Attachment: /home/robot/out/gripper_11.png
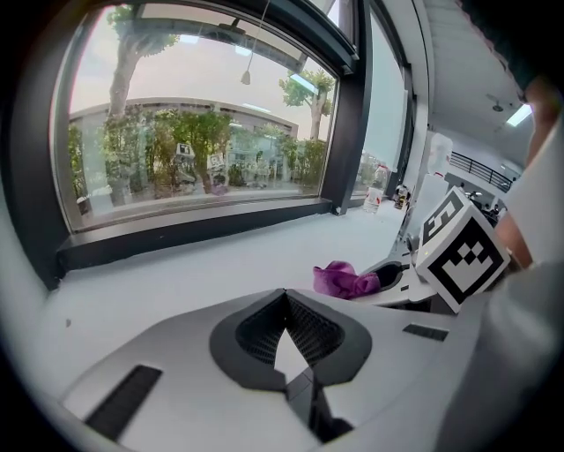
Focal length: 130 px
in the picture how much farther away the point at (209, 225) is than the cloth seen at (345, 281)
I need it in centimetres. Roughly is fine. 11
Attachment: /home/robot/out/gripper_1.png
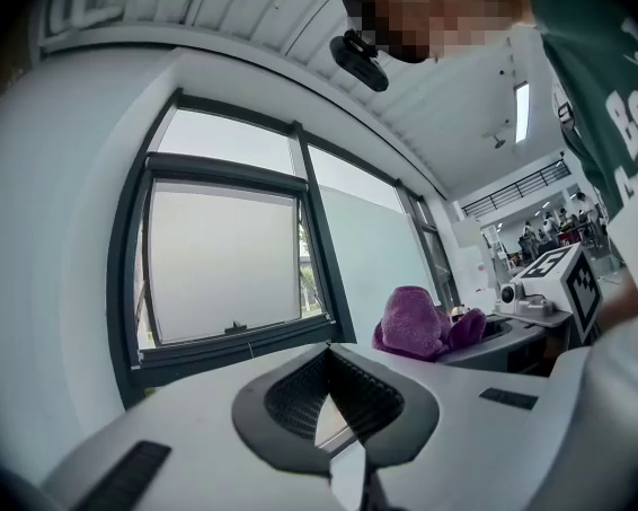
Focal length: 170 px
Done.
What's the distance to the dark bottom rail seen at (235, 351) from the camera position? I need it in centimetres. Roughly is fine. 52
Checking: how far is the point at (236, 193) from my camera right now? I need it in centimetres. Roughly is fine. 83
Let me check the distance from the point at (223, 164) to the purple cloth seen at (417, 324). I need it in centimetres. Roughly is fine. 95
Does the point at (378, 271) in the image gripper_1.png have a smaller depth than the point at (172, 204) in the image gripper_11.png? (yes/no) No.
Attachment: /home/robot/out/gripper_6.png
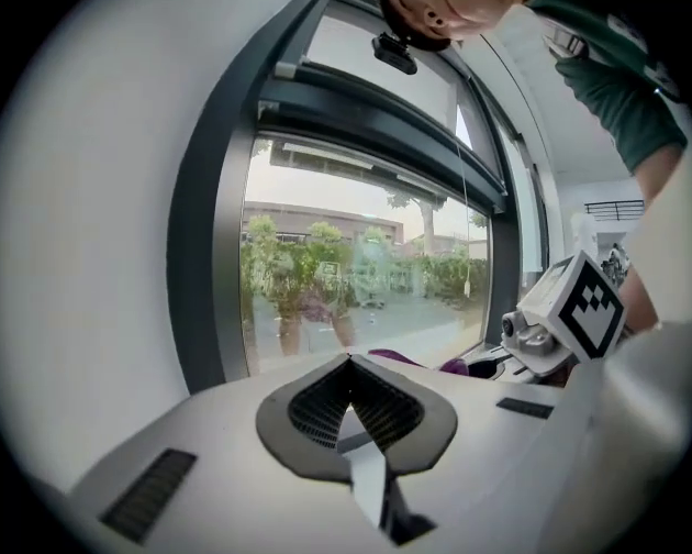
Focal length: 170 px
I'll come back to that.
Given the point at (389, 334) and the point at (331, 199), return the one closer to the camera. point at (331, 199)
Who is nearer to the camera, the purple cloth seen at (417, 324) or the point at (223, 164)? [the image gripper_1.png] purple cloth seen at (417, 324)
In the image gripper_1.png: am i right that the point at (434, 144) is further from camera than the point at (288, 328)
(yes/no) Yes.
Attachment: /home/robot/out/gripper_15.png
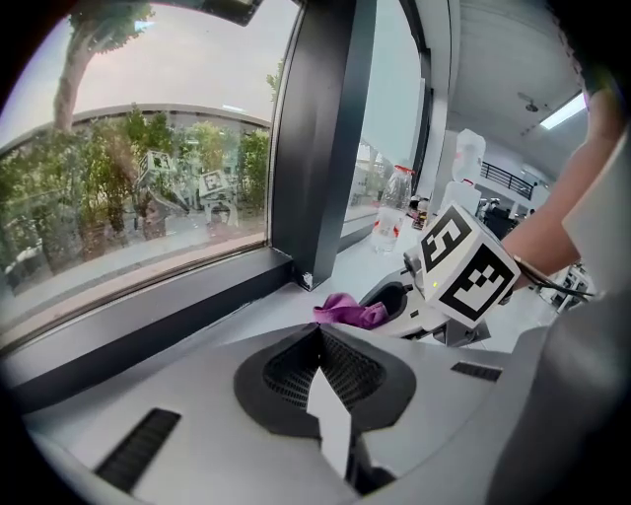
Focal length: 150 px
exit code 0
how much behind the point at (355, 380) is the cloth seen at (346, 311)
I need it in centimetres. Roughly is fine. 10
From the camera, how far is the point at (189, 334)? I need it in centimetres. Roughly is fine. 14
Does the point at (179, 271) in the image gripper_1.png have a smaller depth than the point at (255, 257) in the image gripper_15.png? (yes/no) No.
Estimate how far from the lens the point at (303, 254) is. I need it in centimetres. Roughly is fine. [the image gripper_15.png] 24
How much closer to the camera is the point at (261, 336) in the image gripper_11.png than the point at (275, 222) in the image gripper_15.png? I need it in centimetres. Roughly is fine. 20
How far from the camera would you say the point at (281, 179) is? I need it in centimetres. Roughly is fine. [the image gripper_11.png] 45
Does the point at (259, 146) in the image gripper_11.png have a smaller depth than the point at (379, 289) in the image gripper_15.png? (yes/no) No.
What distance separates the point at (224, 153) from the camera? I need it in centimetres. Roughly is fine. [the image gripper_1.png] 84
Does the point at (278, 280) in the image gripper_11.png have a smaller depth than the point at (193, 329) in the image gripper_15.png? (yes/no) No.
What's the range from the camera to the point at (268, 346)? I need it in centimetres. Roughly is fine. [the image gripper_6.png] 26
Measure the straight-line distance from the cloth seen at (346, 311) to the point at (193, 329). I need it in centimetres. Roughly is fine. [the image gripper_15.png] 19
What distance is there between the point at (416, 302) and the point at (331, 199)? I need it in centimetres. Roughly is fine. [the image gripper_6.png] 32
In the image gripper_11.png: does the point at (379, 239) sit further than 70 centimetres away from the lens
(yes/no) No.
